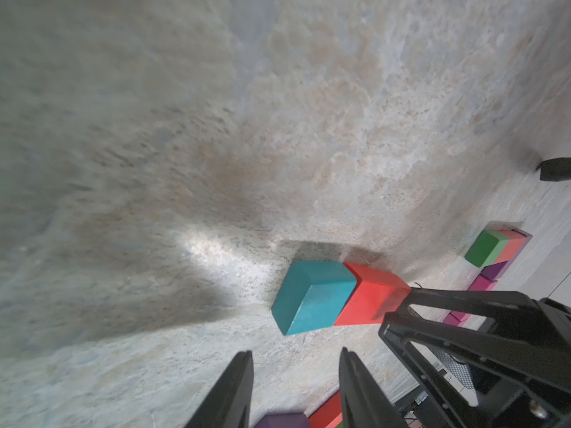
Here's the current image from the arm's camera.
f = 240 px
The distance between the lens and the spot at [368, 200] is 11 cm.
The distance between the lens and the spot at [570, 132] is 19 cm.
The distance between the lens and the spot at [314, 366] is 17 cm.
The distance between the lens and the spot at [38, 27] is 4 cm.
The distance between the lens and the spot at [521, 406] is 12 cm.
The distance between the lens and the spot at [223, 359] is 11 cm.
